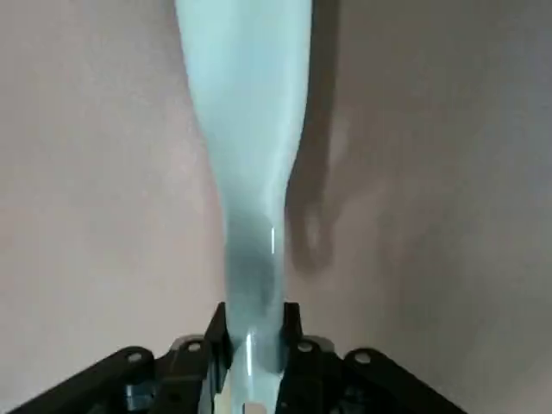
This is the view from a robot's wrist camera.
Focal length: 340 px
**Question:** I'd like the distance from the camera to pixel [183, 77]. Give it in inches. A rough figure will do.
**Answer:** Pixel [183, 77] sits about 6 in away.

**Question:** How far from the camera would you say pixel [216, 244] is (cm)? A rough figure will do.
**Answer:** Pixel [216, 244] sits about 21 cm away.

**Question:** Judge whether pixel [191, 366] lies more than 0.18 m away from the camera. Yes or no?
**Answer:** No.

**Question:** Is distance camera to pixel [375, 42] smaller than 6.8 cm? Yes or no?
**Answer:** No.

